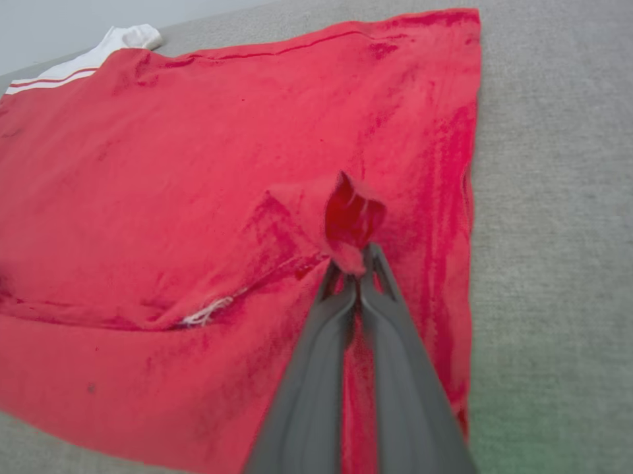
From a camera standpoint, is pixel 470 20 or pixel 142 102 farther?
pixel 142 102

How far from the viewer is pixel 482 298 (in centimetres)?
10.6

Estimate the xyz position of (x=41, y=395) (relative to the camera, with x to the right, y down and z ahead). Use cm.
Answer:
(-11.9, 6.9, 14.7)

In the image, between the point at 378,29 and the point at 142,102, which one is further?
the point at 142,102

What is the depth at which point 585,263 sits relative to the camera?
10.2 centimetres

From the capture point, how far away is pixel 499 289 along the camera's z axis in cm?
10.6

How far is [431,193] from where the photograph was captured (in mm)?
129

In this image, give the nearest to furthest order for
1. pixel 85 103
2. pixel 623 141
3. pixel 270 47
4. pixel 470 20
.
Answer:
pixel 623 141 → pixel 470 20 → pixel 270 47 → pixel 85 103

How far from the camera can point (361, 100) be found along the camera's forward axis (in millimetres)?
167

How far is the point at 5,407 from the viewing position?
151 mm

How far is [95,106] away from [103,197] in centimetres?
10.4

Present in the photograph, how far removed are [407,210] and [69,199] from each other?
0.20 metres

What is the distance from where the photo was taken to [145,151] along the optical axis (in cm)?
20.4

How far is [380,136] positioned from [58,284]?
177 mm

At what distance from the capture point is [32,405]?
0.15 metres

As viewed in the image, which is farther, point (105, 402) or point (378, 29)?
point (378, 29)

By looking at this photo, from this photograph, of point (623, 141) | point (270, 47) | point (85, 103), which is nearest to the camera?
point (623, 141)

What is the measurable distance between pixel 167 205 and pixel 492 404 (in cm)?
16.7

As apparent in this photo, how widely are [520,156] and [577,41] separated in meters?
0.10

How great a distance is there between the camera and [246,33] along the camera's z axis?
0.27 m

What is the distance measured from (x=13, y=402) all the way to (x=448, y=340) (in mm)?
188

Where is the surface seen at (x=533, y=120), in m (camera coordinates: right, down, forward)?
(0.099, -0.054, 0.136)

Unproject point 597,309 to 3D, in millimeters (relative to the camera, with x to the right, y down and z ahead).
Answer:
(92, 24, 94)
